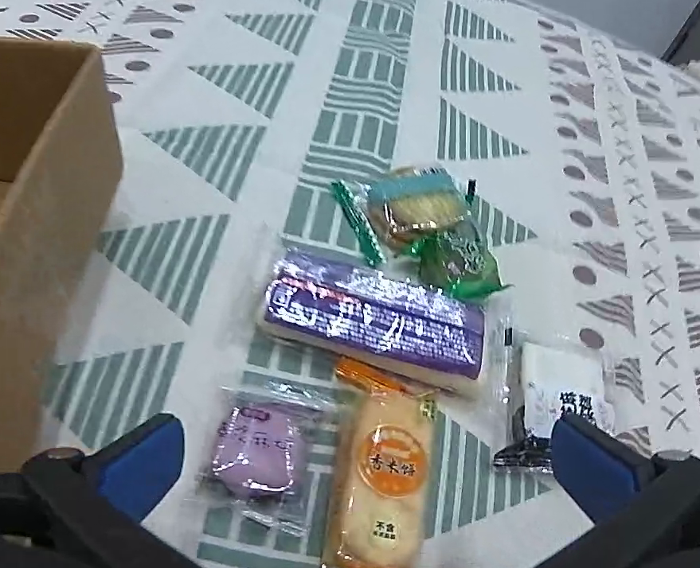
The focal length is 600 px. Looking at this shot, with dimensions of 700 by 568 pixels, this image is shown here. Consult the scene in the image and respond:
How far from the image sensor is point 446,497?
248mm

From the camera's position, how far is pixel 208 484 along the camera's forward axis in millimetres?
228

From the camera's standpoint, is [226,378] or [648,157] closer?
[226,378]

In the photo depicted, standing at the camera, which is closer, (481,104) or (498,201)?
(498,201)

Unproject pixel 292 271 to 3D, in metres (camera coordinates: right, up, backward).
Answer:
(-0.026, 0.006, -0.270)

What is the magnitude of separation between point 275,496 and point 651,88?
52.1 centimetres

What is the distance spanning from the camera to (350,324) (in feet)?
0.86

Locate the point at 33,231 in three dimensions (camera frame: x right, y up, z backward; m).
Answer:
(-0.109, 0.018, -0.182)

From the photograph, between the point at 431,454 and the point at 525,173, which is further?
the point at 525,173

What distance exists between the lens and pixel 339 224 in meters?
0.33

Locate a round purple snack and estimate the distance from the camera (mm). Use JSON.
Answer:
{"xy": [260, 451], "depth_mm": 224}

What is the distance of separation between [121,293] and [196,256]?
43mm

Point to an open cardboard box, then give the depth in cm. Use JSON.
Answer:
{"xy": [56, 224], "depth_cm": 20.0}

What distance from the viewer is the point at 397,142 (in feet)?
1.25

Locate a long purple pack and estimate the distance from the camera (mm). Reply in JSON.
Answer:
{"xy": [375, 324], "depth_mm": 265}

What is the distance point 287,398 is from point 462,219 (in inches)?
5.55

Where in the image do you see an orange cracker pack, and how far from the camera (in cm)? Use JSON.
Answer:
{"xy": [388, 479], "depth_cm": 22.4}

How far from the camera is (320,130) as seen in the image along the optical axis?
37.2 cm

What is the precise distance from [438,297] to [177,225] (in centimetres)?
13.8

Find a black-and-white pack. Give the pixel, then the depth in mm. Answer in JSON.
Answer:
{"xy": [558, 393], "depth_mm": 266}

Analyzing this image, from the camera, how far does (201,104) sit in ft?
1.18

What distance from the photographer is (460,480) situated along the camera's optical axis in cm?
25.5
